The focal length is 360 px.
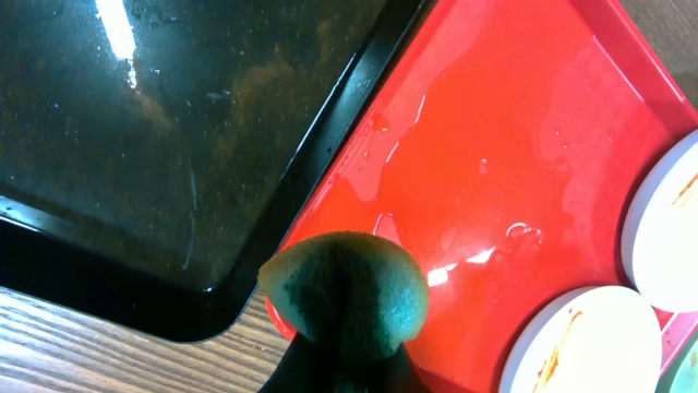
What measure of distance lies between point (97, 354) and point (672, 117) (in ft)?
1.46

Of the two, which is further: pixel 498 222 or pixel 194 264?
pixel 498 222

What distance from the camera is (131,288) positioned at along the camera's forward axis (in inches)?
7.41

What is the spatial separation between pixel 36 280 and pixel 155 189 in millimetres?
64

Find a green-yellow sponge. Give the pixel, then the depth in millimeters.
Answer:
(344, 289), 75 millimeters

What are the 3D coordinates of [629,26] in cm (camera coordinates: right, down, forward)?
(19.4, -11.8, 24.2)

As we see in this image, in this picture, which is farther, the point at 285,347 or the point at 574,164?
the point at 574,164

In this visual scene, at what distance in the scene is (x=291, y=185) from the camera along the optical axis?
205 millimetres

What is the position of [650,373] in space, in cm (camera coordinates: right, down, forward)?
(29.6, 17.4, 34.5)

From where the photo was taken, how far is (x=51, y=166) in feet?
0.57

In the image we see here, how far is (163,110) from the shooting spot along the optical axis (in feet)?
0.60

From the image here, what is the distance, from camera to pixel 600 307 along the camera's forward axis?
306mm

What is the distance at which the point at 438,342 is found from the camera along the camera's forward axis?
27.4 centimetres

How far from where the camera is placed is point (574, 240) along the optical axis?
0.29 m

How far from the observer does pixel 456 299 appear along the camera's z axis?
10.59 inches

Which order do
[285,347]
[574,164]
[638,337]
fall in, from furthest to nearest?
[638,337] > [574,164] > [285,347]

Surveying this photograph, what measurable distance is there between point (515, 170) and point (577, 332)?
0.548 ft

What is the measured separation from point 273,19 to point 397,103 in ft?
0.28
